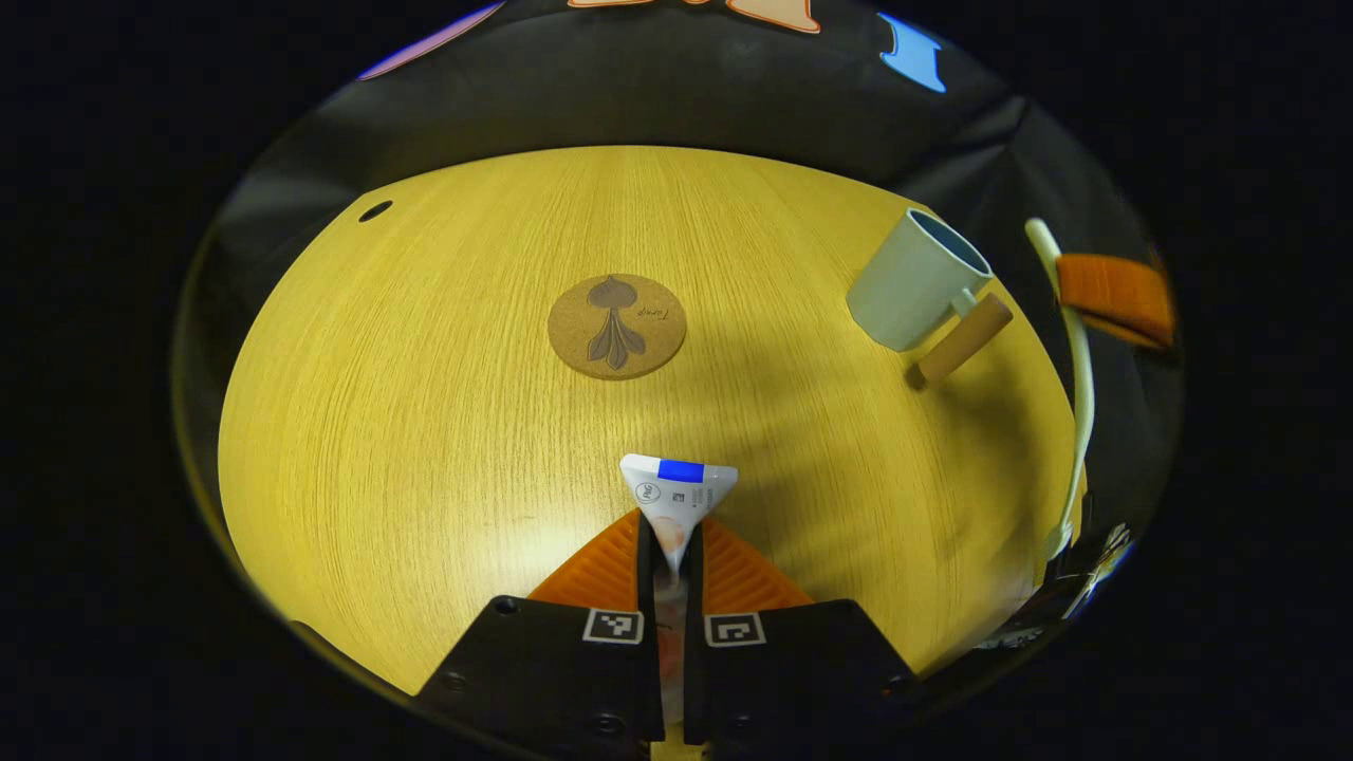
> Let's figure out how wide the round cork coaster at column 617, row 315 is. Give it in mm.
The physical width of the round cork coaster at column 617, row 315 comes out to 84 millimetres.
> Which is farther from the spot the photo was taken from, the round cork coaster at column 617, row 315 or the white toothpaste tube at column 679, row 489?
Between the round cork coaster at column 617, row 315 and the white toothpaste tube at column 679, row 489, the object deeper in the scene is the round cork coaster.
